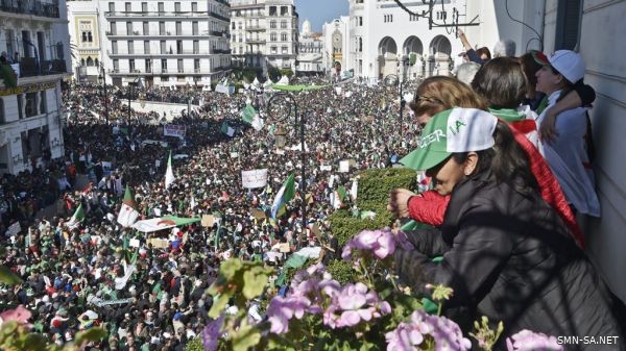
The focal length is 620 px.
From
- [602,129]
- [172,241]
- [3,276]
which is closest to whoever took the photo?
[3,276]

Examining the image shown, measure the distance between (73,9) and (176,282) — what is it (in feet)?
225

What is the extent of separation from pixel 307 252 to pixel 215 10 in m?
70.5

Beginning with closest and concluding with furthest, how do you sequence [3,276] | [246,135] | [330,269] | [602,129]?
[3,276]
[602,129]
[330,269]
[246,135]

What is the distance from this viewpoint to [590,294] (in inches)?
91.1

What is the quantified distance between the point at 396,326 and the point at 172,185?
1967 centimetres

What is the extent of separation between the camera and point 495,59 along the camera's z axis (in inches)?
138

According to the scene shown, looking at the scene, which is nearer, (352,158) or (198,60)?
(352,158)

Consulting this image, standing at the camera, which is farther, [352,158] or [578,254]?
[352,158]

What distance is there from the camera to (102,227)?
1647 centimetres

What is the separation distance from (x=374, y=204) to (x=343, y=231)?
9.51 feet

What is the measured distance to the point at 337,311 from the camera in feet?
5.97

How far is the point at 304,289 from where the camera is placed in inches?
74.5

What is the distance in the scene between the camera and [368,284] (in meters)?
2.01

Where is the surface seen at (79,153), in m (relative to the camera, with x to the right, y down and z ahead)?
(-10.78, -1.01, 28.86)

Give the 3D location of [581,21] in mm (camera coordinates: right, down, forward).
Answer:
(2452, -1409, 5695)

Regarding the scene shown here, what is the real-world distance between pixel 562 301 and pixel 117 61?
7466 centimetres

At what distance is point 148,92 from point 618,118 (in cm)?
5818

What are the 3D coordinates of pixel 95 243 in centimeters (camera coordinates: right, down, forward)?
(-520, 162, 1491)

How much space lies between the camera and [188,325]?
1012 cm

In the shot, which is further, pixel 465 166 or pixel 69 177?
pixel 69 177

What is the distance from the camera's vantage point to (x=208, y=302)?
35.7 ft

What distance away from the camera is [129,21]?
71125 mm
